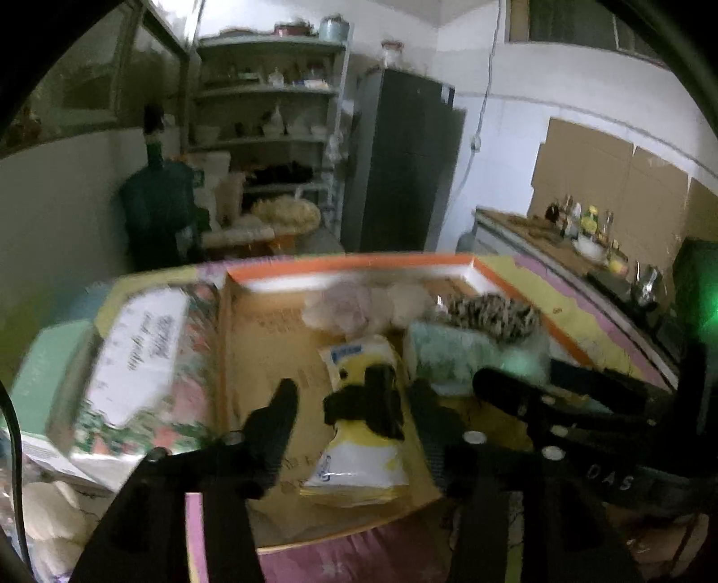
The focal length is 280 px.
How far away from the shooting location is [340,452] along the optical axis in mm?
121

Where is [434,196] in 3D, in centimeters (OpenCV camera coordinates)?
(61.4, -92.1, 197.8)

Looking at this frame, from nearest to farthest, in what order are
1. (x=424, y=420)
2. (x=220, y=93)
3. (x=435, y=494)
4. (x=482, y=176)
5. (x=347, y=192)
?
1. (x=424, y=420)
2. (x=435, y=494)
3. (x=220, y=93)
4. (x=482, y=176)
5. (x=347, y=192)

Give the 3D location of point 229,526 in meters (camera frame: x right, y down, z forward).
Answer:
(-0.029, 0.048, 0.043)

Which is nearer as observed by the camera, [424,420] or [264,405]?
[424,420]

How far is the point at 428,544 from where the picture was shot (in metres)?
0.10

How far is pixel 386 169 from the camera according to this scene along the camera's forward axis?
1.67 meters

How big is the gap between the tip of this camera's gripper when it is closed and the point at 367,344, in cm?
5.0

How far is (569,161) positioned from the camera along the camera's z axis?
0.98 meters

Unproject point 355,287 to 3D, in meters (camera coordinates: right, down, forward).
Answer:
(-0.001, -0.022, 0.231)

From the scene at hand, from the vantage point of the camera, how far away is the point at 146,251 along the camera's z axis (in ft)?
2.30

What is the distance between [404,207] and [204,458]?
6.834 feet

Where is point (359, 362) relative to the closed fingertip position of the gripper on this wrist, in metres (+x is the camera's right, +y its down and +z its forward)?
(0.002, -0.005, 0.034)

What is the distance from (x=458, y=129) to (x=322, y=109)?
1.05 meters

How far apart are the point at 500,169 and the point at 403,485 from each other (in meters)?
1.96

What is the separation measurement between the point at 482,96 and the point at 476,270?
1982mm

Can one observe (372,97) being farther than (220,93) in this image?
Yes

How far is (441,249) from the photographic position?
7.390ft

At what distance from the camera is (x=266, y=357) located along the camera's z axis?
20.1 cm

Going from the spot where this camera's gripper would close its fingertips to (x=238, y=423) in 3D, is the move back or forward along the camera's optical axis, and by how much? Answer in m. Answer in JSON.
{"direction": "forward", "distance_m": 0.020}

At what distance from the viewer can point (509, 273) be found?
396 mm

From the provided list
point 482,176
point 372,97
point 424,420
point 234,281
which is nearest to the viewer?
point 424,420

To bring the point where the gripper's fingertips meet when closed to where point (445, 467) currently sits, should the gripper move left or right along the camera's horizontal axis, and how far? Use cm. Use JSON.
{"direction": "right", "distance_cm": 2.7}

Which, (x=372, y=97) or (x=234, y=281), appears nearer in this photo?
(x=234, y=281)

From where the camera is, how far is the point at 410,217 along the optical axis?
201.3cm

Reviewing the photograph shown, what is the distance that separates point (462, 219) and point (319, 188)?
43.42 inches

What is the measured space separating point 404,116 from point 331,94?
20.87 inches
